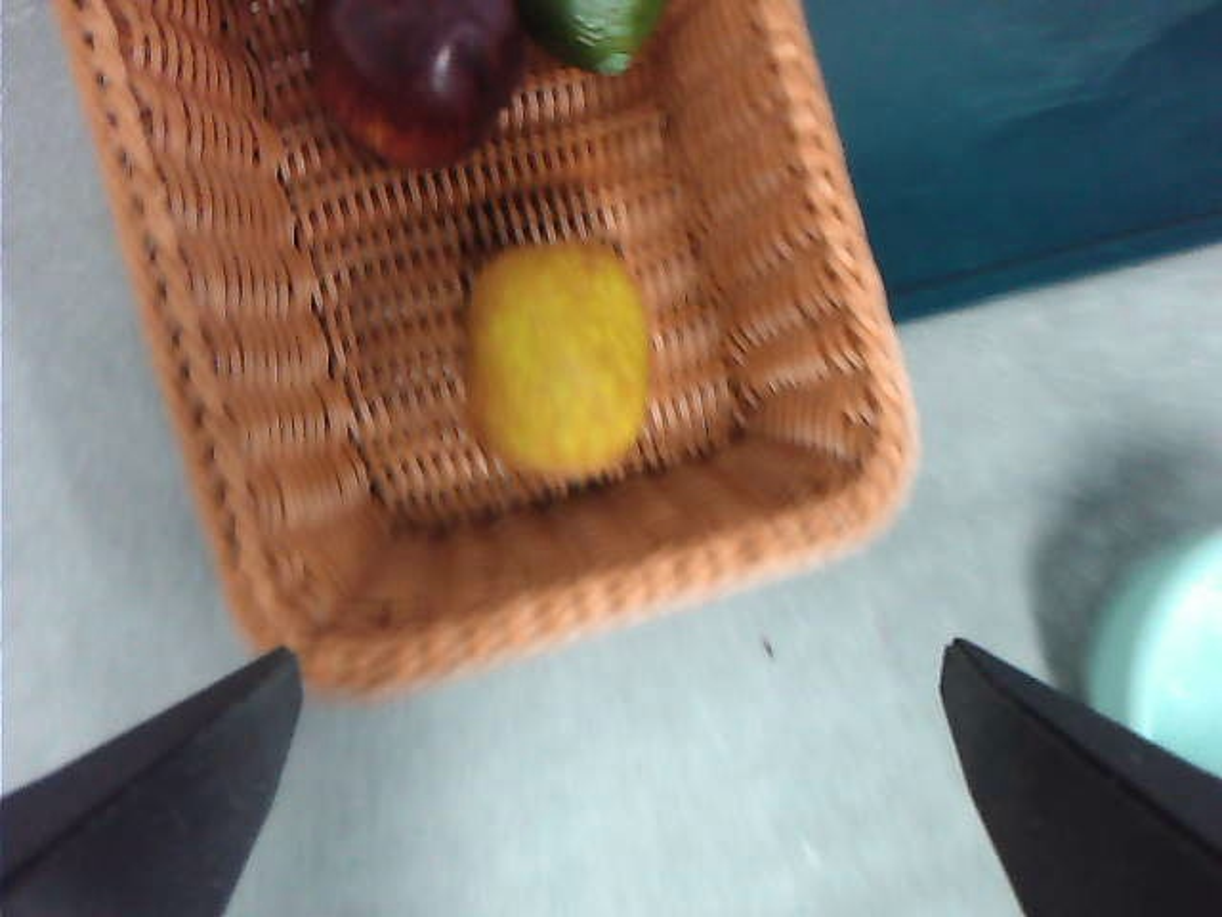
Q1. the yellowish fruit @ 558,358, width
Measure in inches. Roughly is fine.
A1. 2 in

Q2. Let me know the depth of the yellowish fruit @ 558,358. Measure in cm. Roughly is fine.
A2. 25 cm

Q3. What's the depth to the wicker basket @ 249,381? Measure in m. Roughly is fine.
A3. 0.24 m

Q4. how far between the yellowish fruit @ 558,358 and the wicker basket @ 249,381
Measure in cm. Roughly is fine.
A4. 9 cm

